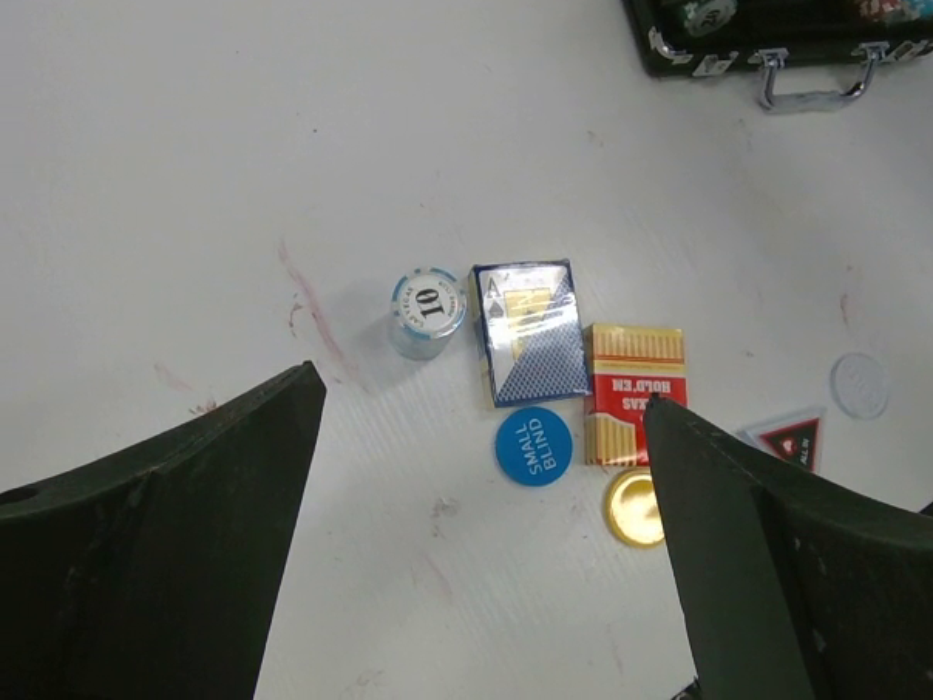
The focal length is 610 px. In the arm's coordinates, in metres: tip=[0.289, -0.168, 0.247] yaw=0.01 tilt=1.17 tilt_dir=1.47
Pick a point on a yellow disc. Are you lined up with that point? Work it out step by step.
Yellow disc: at (629, 506)
Where the gripper would land, going straight down: (400, 470)
Offset right in the image ≈ 0.147 m
Offset up in the image ≈ -0.021 m
Image right, in the arm's axes = (cos(yaw), sin(yaw)) = (cos(0.01), sin(0.01)) = (1.000, 0.010)
Image up, in the arm's axes = (-sin(yaw), cos(yaw)) = (-0.010, 1.000)
Move = offset right × image right + offset up × image up = 0.147 × (1.000, 0.010) + (-0.021) × (-0.010, 1.000) = (0.147, -0.020) m
New position = tip + move = (0.289, -0.168) + (0.147, -0.020) = (0.436, -0.188) m
Length of the move = √(0.147² + (-0.020)²) = 0.148 m
Lined up (within 0.02 m)? 0.148 ≥ 0.02, so no
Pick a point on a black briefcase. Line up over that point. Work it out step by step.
Black briefcase: at (708, 16)
Where the gripper would land, going straight down: (400, 470)
Offset right in the image ≈ 0.207 m
Offset up in the image ≈ 0.324 m
Image right, in the arm's axes = (cos(yaw), sin(yaw)) = (cos(0.01), sin(0.01)) = (1.000, 0.010)
Image up, in the arm's axes = (-sin(yaw), cos(yaw)) = (-0.010, 1.000)
Move = offset right × image right + offset up × image up = 0.207 × (1.000, 0.010) + 0.324 × (-0.010, 1.000) = (0.204, 0.326) m
New position = tip + move = (0.289, -0.168) + (0.204, 0.326) = (0.493, 0.158) m
Length of the move = √(0.204² + 0.326²) = 0.385 m
Lined up to begin with (within 0.02 m)? 0.385 ≥ 0.02, so no
